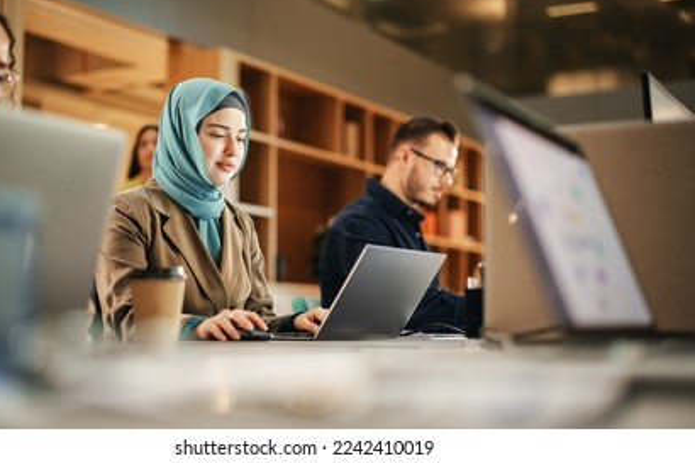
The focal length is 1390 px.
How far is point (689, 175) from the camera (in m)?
2.235
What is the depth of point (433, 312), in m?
3.500
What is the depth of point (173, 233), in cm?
295.4
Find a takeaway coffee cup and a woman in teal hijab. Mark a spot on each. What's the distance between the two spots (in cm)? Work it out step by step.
Takeaway coffee cup: pixel (158, 304), depth ≈ 219.8 cm
Woman in teal hijab: pixel (192, 224), depth ≈ 300.5 cm
Gap across the image ≈ 12.7 cm
Depth gap = 300.5 - 219.8 = 80.7 cm
Straight-line distance = sqrt(gap across the image^2 + depth gap^2) = sqrt(12.7^2 + 80.7^2) = 81.7 cm
